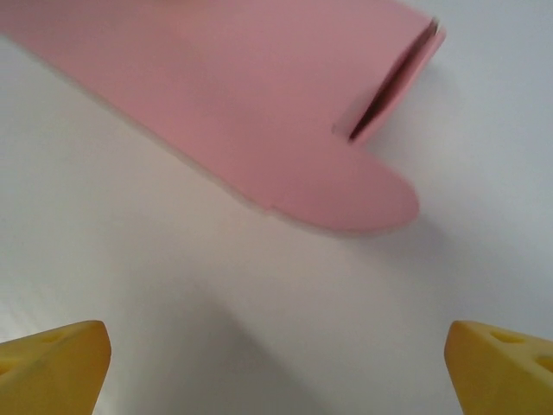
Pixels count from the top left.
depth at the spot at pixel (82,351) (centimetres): 8.1
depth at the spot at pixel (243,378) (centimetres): 12.7
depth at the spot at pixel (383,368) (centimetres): 13.2
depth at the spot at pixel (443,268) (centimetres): 15.2
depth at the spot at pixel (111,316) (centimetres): 13.1
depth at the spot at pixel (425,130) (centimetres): 18.2
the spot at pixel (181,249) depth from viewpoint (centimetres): 14.4
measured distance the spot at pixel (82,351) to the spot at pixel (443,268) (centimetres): 14.2
